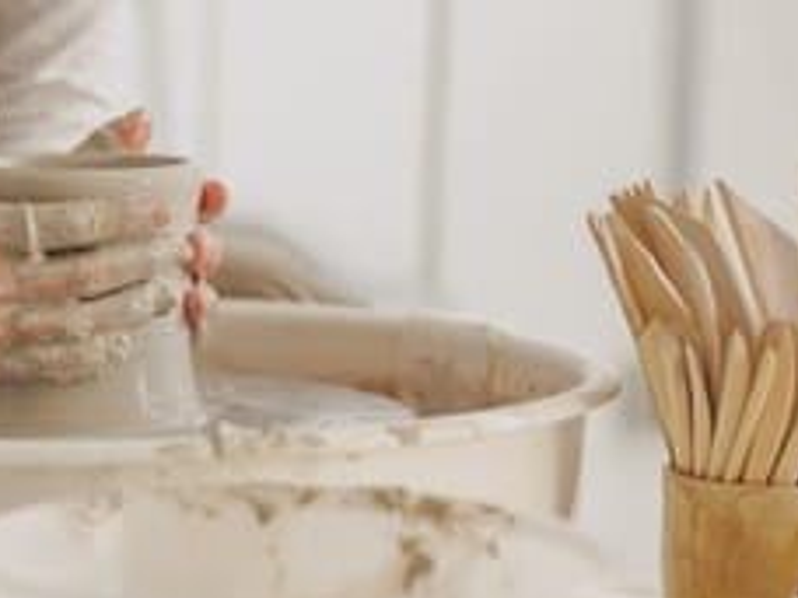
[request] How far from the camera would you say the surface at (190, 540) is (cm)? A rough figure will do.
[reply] 198
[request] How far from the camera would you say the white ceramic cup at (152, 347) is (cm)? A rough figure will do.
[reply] 225
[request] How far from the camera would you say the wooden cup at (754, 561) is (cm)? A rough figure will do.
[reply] 211
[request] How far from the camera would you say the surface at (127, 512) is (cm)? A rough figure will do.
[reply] 197
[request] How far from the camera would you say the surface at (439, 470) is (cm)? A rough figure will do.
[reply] 211
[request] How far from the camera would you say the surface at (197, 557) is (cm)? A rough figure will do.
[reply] 198
